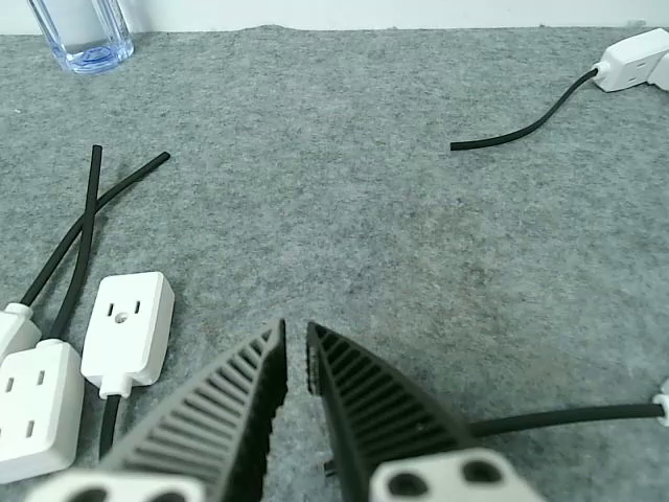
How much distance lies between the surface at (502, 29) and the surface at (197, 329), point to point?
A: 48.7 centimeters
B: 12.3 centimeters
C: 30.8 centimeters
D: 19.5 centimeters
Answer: C: 30.8 centimeters
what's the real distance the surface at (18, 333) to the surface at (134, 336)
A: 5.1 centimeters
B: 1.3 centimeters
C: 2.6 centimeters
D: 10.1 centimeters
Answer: A: 5.1 centimeters
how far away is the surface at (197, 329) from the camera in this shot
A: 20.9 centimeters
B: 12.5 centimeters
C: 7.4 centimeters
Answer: A: 20.9 centimeters
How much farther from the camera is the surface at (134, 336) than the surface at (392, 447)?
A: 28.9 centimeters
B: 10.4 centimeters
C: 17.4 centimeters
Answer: B: 10.4 centimeters
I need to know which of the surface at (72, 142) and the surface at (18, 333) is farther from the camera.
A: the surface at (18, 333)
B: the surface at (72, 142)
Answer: B: the surface at (72, 142)
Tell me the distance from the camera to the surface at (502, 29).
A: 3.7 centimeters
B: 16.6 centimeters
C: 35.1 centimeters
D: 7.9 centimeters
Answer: C: 35.1 centimeters
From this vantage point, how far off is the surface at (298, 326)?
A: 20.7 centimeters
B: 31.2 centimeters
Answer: A: 20.7 centimeters
